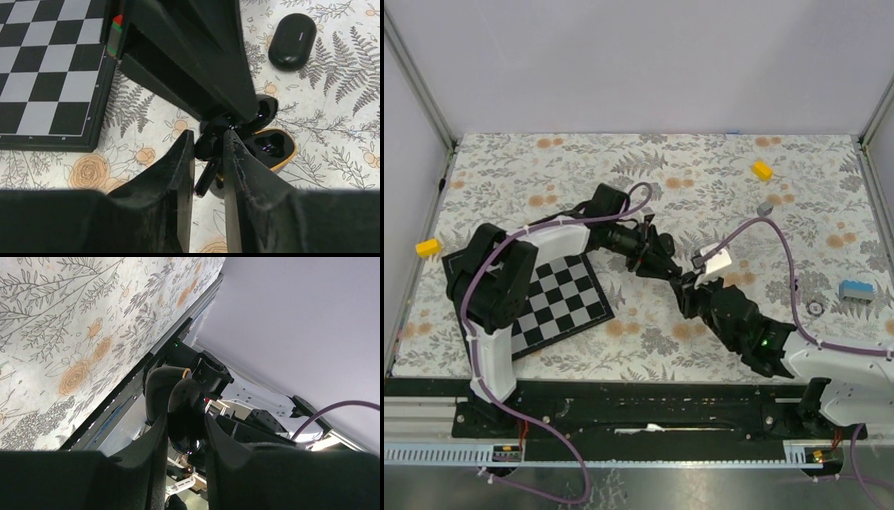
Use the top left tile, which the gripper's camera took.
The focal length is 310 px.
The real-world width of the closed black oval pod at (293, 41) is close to 3.9 cm.
